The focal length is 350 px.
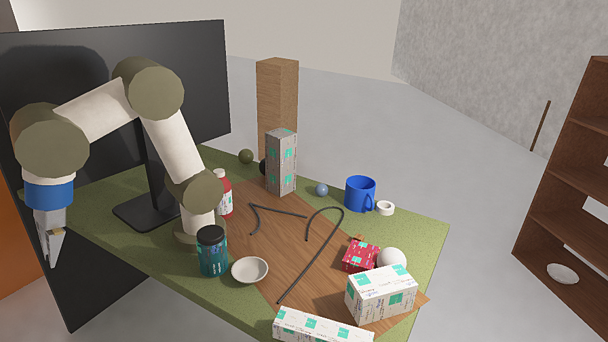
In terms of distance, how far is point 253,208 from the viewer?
102.0cm

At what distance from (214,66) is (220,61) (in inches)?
1.04

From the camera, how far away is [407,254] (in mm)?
881

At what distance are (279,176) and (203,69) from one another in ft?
1.22

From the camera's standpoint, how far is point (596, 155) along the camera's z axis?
165.3 cm

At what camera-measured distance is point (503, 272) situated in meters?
1.75

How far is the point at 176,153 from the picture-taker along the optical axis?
737mm

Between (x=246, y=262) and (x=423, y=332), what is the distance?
976 millimetres

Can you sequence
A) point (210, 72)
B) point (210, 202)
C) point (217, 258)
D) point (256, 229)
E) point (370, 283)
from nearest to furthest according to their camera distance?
point (370, 283) < point (217, 258) < point (210, 202) < point (256, 229) < point (210, 72)

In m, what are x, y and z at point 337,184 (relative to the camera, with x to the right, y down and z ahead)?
(0.235, 0.093, 2.465)

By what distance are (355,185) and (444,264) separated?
0.99 m

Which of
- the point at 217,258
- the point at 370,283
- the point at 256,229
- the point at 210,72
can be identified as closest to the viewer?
the point at 370,283

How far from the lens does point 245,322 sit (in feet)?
2.25

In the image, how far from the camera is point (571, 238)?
1.58 m

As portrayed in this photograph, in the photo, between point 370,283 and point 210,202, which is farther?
point 210,202

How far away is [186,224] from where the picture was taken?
0.85 m

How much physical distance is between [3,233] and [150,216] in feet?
3.08

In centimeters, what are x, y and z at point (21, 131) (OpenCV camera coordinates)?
(-42.9, -5.9, 53.4)

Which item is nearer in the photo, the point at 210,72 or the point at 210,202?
the point at 210,202

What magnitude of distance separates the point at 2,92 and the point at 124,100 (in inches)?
9.48

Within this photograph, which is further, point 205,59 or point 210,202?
point 205,59

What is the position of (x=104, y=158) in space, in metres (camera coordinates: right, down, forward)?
(-0.478, -0.030, 0.845)

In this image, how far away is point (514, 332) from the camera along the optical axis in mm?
1445
